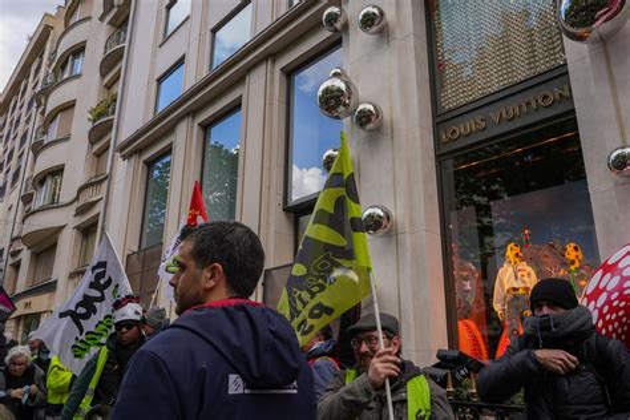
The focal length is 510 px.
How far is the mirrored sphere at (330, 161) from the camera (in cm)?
700.0
